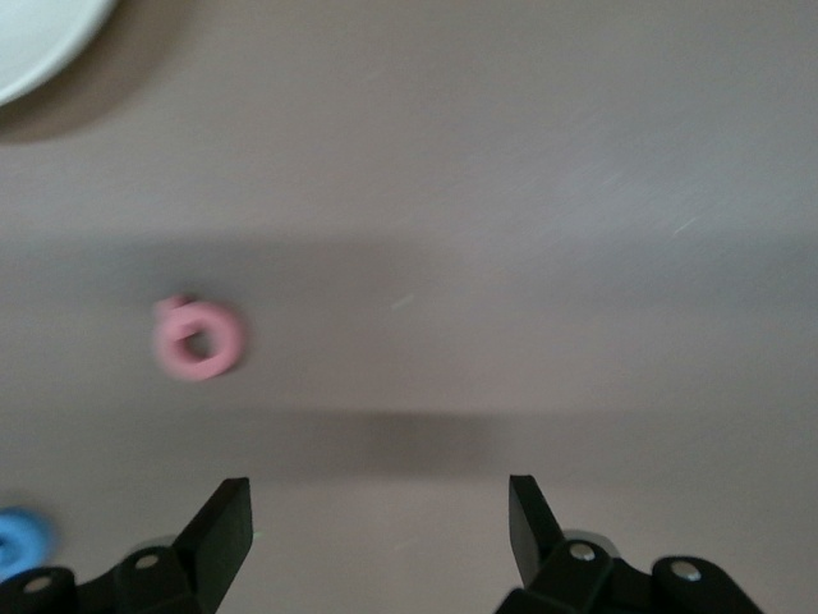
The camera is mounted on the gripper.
Does aligning the hand with the plate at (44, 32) involve moving right? Answer in JSON.
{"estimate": false}

How far is the plate in front of your fingers, counting only the gripper's forward direction (m)? Answer in JSON.
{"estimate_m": 0.052}

